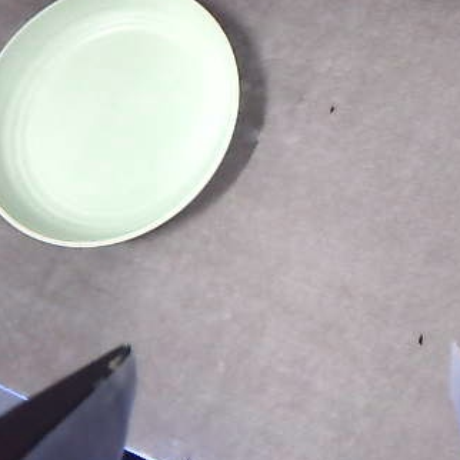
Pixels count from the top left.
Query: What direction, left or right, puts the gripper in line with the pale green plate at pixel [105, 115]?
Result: left
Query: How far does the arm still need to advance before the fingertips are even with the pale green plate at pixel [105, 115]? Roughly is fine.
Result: 36 cm
